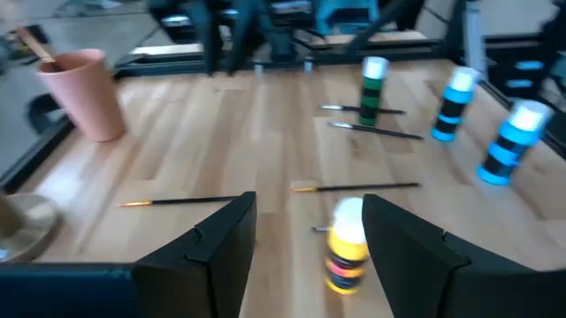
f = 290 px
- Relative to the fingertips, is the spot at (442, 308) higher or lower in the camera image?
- Lower.
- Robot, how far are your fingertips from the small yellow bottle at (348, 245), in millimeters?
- 112 millimeters.
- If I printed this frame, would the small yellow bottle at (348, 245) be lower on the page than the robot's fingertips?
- Yes.
